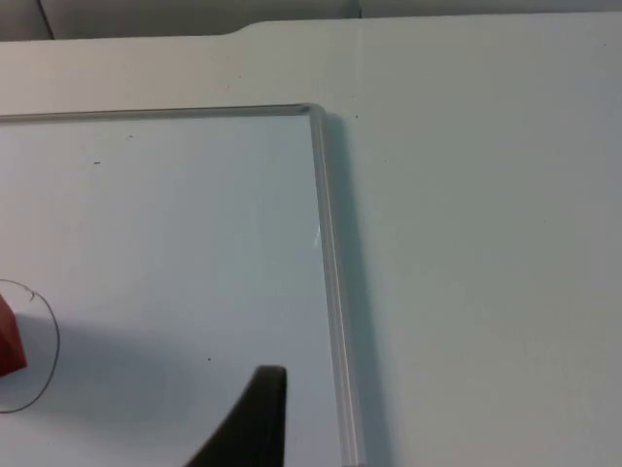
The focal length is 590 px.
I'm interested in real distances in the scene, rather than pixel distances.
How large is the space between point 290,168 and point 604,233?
0.278m

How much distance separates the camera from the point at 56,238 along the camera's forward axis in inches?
19.46

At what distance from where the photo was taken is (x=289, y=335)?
437 mm

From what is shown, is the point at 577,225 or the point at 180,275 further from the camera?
the point at 577,225

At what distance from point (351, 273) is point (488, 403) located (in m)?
0.142

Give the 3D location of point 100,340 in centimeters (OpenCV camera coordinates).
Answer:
(-15.2, 6.5, 43.2)

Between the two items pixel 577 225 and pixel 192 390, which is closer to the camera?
pixel 192 390

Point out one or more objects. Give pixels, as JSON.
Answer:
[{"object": "drawn ring", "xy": [50, 340]}, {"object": "red cube", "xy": [8, 340]}]

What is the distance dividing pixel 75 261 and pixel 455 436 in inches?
12.51

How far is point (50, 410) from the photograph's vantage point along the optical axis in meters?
0.399

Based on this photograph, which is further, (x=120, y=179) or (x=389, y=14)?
(x=389, y=14)

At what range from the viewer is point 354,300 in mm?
460

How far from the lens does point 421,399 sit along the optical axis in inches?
16.02

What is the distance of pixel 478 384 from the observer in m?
0.414

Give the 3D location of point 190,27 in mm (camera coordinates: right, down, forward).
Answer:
(-156, -289, 774)

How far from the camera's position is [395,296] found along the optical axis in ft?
1.519

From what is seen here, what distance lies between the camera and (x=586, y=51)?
69.2 cm

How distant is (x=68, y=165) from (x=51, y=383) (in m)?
0.227
